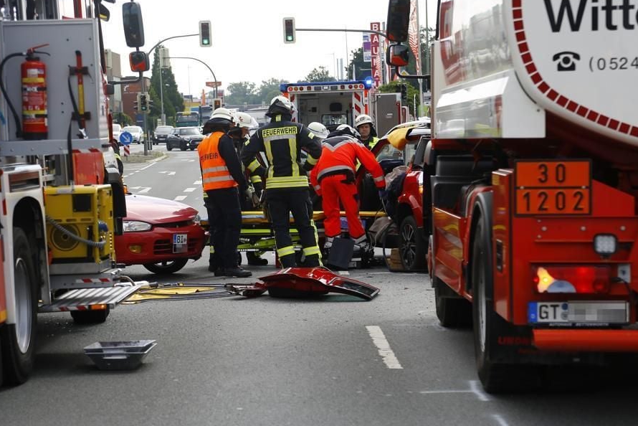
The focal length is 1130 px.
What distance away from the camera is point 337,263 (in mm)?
13743

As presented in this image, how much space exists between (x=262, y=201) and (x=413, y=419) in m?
7.88

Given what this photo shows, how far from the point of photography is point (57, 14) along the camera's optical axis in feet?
30.7

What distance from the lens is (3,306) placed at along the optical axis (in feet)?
22.4

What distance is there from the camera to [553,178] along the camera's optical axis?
5.68 m

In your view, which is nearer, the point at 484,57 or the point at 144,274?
the point at 484,57

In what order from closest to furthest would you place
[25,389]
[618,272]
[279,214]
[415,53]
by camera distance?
[618,272] → [25,389] → [279,214] → [415,53]

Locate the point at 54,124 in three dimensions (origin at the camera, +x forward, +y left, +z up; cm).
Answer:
(865, 203, 68)

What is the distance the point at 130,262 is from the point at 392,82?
144 ft

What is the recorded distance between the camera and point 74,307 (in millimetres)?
8343

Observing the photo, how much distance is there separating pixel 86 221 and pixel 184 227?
486 cm

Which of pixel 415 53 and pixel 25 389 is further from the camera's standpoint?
pixel 415 53

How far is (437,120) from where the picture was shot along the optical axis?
8849 mm

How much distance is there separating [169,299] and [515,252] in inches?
247

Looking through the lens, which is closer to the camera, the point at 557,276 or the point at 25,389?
the point at 557,276

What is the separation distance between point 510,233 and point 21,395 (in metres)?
3.25

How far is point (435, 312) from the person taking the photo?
34.3ft

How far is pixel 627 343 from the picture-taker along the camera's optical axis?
221 inches

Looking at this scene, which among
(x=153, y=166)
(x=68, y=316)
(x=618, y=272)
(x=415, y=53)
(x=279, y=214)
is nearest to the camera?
(x=618, y=272)

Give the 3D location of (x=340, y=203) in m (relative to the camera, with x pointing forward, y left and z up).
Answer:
(14.42, -0.28, 0.12)

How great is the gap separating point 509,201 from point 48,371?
368 centimetres

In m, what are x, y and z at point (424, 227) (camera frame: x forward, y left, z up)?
(10.02, -0.94, -0.13)

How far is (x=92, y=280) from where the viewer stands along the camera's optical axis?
340 inches
